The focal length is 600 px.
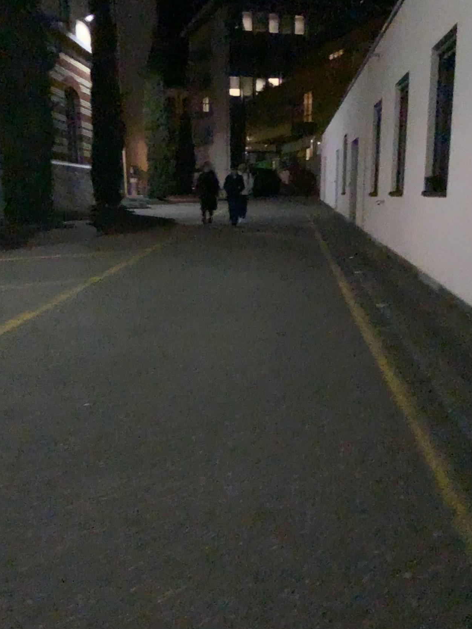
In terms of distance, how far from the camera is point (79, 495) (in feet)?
8.53

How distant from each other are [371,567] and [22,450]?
5.86 feet

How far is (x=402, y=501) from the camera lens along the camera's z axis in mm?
2648

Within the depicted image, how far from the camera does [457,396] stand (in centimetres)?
387

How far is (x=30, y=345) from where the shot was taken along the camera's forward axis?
4.69m

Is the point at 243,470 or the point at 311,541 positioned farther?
the point at 243,470

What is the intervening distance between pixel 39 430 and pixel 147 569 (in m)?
1.36

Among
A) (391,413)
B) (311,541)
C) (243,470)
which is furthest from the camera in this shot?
(391,413)

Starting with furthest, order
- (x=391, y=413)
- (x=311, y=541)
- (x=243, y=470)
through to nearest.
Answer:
(x=391, y=413)
(x=243, y=470)
(x=311, y=541)

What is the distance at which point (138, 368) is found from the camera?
428 centimetres

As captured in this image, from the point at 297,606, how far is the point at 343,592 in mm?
181

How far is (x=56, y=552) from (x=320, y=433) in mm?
1616

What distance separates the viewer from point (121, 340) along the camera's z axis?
194 inches

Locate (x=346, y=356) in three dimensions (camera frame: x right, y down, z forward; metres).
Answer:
(0.86, 0.33, 4.69)

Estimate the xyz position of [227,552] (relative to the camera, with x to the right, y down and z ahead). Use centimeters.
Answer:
(-3, 90, 225)

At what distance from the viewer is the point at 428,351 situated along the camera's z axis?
4.79 metres

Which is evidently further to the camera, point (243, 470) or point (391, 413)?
point (391, 413)

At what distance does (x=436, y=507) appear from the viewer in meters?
2.61

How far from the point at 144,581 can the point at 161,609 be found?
6.1 inches

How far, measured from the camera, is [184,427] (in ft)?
10.9

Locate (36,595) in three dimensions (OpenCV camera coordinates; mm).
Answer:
(-661, 932, 1982)

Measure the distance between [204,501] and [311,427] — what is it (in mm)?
1013
